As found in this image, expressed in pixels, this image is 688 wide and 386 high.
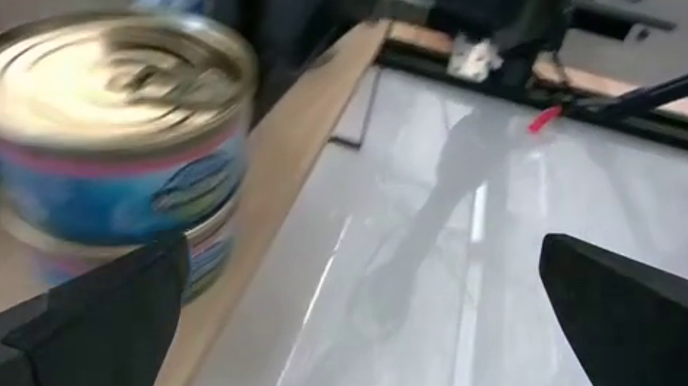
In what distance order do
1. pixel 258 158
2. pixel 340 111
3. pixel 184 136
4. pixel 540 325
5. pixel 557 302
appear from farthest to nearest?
pixel 540 325 > pixel 340 111 > pixel 258 158 > pixel 184 136 > pixel 557 302

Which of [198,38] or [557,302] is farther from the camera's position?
[198,38]

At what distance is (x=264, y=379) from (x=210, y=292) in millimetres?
157

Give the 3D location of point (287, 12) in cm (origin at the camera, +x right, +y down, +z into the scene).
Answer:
(-2.0, -6.3, 16.2)

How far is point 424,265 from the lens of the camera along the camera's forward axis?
421 mm

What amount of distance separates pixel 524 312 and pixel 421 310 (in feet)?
0.293

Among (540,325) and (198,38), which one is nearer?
(198,38)

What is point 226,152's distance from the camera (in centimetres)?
14.7

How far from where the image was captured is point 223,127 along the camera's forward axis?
13.9 centimetres

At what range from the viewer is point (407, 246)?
434 mm

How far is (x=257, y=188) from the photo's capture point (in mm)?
242

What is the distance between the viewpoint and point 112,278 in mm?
79

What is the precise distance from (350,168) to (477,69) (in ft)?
0.972

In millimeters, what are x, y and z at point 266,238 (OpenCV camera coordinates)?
(-37, 21, 222)

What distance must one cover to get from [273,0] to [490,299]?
0.326 metres

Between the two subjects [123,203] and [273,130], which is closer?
[123,203]

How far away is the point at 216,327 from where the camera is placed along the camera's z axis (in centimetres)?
18.3

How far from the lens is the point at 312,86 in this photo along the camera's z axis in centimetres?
32.2

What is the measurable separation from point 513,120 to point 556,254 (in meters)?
0.567

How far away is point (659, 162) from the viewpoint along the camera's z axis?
2.016 feet

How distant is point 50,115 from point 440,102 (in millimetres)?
561

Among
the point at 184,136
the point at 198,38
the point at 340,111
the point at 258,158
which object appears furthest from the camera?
the point at 340,111

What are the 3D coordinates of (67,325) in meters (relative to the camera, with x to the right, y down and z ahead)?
(-0.038, 0.018, 0.064)
